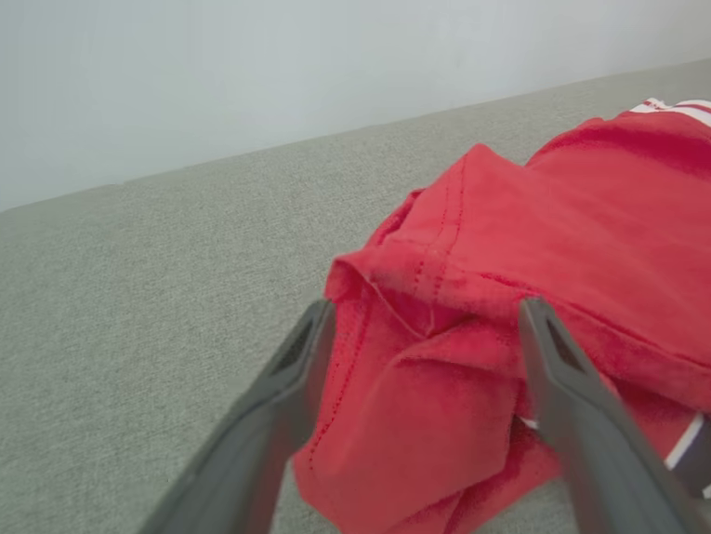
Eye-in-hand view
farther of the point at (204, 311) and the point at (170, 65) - The point at (170, 65).
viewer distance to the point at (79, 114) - 19.4 inches.
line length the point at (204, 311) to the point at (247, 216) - 3.4 inches.
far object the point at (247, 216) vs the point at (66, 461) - The point at (247, 216).
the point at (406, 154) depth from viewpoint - 13.3 inches.
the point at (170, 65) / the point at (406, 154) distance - 11.6 inches.
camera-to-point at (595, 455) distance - 2.4 inches.
